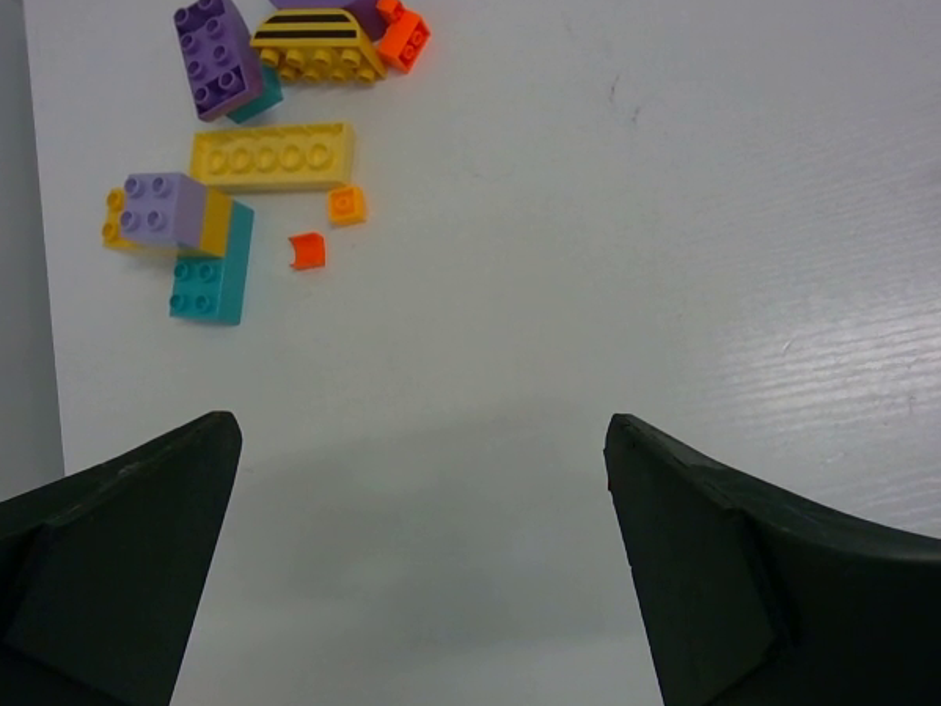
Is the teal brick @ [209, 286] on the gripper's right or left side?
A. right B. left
B.
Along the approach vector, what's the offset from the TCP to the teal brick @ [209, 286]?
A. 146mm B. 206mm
A.
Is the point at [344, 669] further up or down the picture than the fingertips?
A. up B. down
B.
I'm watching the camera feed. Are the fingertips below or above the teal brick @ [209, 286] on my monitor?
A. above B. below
B.
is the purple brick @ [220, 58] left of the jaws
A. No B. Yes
B.
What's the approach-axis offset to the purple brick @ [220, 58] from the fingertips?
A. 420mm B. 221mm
B.
